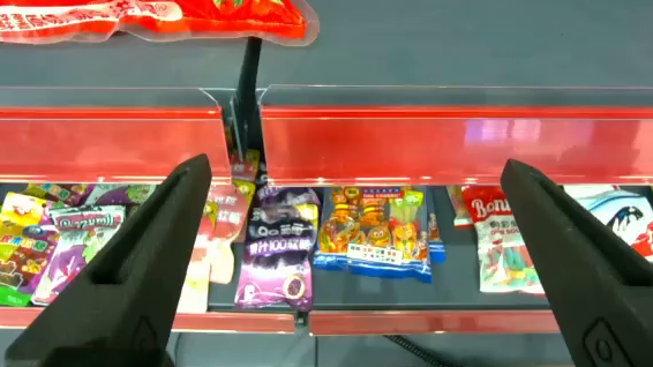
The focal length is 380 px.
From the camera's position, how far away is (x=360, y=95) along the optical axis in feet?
0.57

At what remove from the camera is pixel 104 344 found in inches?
2.62

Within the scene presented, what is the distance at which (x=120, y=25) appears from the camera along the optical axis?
198mm

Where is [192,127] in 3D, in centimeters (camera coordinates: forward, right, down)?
(18.1, -6.4, -2.6)

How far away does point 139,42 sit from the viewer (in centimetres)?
19.8

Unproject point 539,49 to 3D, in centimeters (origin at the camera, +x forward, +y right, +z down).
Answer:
(18.4, 10.4, -6.5)

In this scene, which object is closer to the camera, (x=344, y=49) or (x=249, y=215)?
(x=344, y=49)

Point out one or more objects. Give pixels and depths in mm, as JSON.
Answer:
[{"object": "red snack bag", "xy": [135, 0], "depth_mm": 191}]

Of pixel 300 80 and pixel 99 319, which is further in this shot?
pixel 300 80

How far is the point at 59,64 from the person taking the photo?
18.9 cm

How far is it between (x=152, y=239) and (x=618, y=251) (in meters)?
0.11

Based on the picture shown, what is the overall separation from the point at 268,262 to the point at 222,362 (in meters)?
0.44

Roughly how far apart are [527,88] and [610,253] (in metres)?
0.11

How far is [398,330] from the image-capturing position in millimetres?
516

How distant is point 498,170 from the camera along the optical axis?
0.599 ft

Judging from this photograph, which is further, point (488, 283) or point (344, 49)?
point (488, 283)

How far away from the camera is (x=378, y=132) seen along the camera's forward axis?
17.5 cm

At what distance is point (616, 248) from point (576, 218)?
0.01 m
